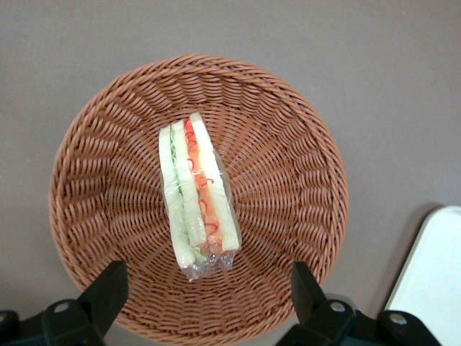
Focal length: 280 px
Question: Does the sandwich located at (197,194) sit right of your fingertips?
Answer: nope

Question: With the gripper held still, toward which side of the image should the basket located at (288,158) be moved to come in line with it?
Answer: left

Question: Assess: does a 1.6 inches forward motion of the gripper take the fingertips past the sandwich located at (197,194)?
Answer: nope

